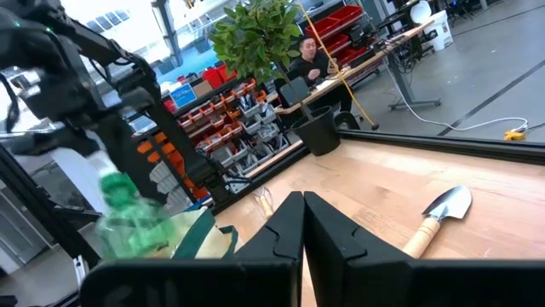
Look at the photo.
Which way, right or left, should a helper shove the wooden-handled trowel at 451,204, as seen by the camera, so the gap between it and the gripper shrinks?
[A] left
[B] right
[A]
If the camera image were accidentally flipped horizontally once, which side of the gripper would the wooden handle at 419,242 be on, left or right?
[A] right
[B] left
[B]
